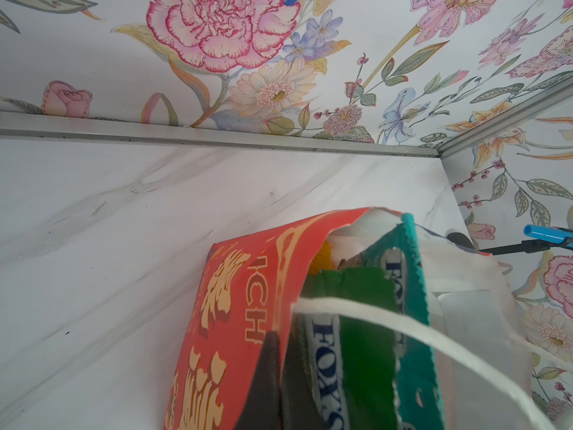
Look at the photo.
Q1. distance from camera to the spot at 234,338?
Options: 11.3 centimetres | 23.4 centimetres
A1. 11.3 centimetres

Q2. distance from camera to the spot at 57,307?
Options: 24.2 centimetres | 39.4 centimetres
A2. 24.2 centimetres

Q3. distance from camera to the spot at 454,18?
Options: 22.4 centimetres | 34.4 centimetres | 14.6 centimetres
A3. 34.4 centimetres

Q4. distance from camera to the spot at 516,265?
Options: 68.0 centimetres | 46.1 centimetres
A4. 68.0 centimetres

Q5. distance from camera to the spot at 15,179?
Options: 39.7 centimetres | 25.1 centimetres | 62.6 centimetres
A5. 25.1 centimetres

